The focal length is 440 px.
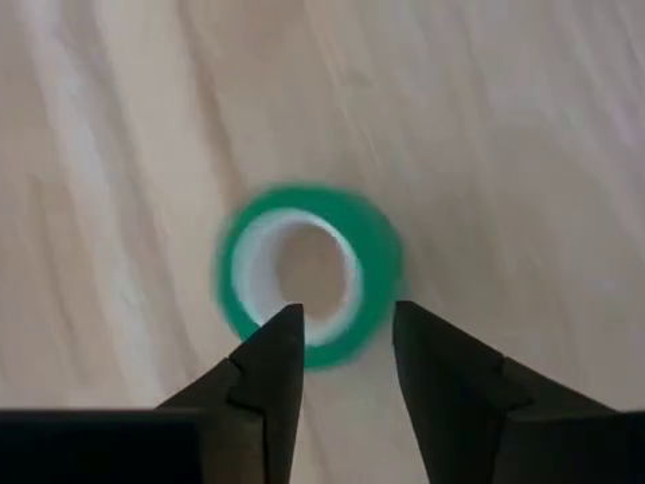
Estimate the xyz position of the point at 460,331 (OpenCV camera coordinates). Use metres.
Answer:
(0.027, 0.018, 0.087)

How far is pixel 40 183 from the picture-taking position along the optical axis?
0.22 m

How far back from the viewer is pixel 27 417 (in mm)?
34

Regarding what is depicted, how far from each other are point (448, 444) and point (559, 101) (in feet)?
0.37

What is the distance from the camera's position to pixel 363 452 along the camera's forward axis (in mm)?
167

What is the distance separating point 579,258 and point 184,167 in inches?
6.04

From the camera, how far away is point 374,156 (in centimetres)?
15.8

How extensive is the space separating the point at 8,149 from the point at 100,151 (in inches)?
2.66

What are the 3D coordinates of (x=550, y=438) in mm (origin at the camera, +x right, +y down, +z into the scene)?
(25, 22, 49)

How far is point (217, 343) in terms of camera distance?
18.9cm

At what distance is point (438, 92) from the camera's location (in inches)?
5.87

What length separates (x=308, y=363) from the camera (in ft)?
0.48

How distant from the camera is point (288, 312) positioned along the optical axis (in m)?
0.10

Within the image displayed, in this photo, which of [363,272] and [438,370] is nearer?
[438,370]

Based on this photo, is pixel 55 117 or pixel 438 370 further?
pixel 55 117

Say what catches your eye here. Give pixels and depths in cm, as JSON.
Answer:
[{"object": "green roll", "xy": [307, 277], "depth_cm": 17.1}]

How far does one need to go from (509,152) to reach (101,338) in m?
0.20

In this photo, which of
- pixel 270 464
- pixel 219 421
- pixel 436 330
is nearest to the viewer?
pixel 219 421
